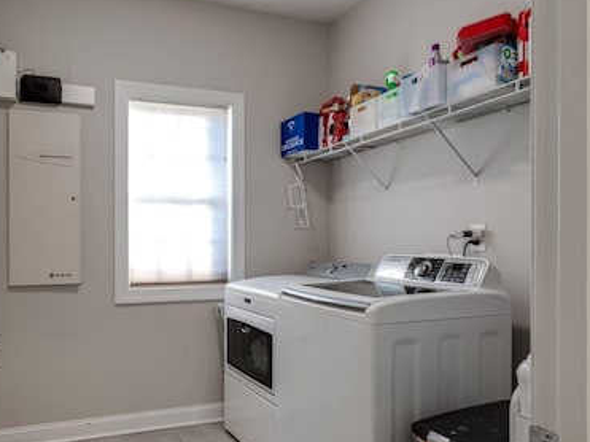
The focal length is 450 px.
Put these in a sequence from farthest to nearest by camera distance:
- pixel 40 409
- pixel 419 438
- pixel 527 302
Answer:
pixel 40 409
pixel 527 302
pixel 419 438

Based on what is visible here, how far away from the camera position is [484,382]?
5.95 feet

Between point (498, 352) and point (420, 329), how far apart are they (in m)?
0.41

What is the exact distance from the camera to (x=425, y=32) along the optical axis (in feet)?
8.56

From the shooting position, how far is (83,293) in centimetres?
256

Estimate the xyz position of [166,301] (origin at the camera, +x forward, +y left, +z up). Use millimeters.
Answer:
(2790, 830, -515)

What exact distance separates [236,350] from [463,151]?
1621 millimetres

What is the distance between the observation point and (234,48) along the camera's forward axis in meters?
3.09

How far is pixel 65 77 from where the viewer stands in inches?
102

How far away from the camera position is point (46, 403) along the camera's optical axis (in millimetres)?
2416

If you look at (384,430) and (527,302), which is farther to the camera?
(527,302)

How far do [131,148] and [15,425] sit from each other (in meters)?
1.78

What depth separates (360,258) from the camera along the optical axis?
117 inches

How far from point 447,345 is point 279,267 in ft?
5.25

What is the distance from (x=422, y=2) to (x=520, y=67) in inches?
40.6

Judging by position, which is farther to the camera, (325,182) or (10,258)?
(325,182)

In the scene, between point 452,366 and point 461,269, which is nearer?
point 452,366

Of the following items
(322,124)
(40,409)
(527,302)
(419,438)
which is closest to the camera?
(419,438)

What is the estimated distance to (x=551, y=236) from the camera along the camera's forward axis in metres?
0.61

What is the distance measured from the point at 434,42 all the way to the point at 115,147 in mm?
1860

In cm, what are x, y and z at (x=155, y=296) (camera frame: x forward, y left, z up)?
(275, 89, -48)

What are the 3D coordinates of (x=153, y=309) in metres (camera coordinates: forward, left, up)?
(2.76, 0.90, -0.56)

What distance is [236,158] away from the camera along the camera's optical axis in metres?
3.05
